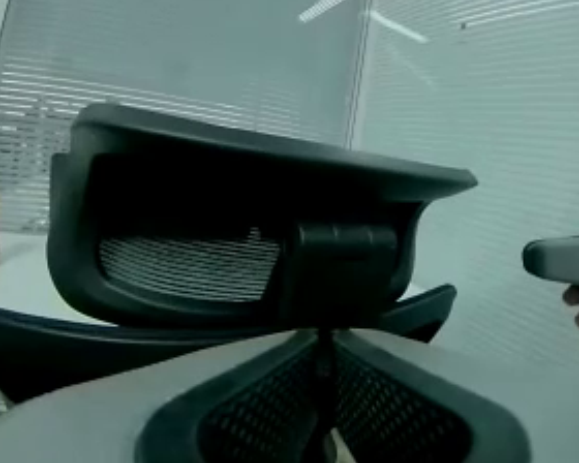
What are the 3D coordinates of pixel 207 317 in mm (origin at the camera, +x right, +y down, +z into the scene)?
(-60, 63, 228)

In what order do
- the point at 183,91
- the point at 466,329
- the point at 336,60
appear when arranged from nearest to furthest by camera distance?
the point at 466,329 → the point at 183,91 → the point at 336,60

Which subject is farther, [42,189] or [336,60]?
[336,60]

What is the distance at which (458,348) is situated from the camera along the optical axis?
2.666 ft

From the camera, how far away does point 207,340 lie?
215mm

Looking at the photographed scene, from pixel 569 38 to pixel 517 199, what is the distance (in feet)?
1.367

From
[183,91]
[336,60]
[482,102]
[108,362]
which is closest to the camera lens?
[108,362]

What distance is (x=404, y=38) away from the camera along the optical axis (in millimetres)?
922

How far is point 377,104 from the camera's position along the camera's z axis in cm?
106.5

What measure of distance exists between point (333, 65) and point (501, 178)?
76.9 cm

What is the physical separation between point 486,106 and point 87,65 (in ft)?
3.789

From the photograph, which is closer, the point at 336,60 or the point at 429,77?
the point at 429,77

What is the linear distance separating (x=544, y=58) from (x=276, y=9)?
87.9cm

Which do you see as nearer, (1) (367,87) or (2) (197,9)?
(2) (197,9)

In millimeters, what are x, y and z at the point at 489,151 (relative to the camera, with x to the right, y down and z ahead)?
(523, -198, 699)

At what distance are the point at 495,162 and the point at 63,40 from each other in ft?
4.168

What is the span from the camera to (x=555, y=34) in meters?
0.490

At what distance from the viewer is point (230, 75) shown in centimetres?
95.5

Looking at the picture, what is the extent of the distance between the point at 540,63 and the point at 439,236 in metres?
0.552

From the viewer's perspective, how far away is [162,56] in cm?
85.3

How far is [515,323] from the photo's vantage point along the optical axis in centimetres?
65.8

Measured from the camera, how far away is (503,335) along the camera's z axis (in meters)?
0.690

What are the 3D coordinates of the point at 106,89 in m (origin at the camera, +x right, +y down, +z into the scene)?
(-0.563, -0.405, 0.820)
